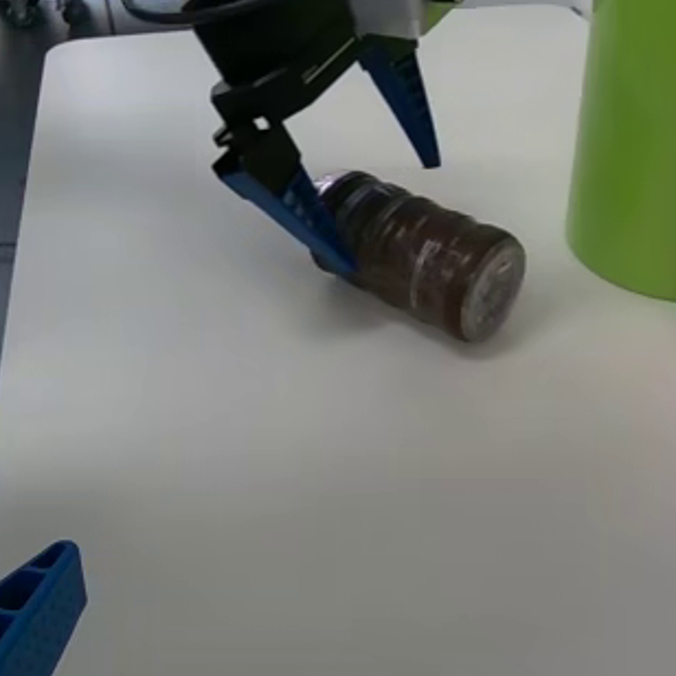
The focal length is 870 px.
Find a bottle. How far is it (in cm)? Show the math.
Pixel: (426, 260)
Edges: (337, 225), (514, 298)
Apparent size = sqrt((514 - 337)^2 + (298 - 225)^2) = 191 px
Actual size: about 10.5 cm
Depth = focal length * actual size / apparent size = 870 * 10.5 / 191 = 47.8 cm
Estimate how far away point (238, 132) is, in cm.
41.1
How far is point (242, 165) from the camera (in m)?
0.42
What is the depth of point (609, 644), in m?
0.34
